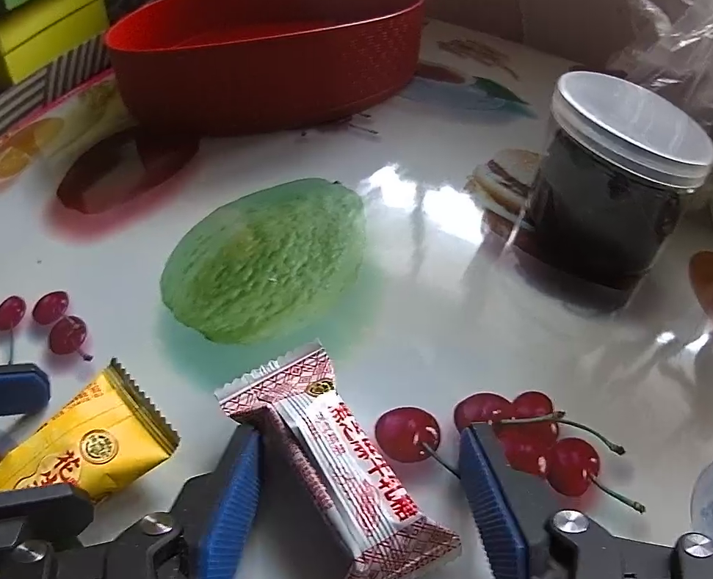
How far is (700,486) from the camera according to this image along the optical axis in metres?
0.106

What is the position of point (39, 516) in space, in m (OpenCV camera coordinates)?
(-0.080, 0.055, 0.082)

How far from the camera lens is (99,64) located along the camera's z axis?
0.336 metres

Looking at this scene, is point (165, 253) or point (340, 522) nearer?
point (340, 522)

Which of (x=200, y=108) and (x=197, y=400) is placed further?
(x=200, y=108)

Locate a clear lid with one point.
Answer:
(637,122)

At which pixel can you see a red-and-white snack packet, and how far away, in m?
(352, 481), 0.098 m

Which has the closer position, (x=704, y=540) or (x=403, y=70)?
(x=704, y=540)

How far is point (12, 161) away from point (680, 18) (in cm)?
41.4

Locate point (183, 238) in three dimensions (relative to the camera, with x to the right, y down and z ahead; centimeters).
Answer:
(-7.1, -2.2, 17.7)

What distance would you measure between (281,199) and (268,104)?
2.44 inches

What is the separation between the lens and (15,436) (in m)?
0.121

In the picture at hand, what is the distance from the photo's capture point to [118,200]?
0.198 metres

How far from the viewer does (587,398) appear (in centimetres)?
13.0

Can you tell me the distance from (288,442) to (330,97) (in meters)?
0.180

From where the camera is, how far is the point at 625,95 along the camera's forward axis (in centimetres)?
14.8

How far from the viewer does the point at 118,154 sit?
22.5 cm

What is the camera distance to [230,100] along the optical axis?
0.685 ft

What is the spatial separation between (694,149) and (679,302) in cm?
6.5
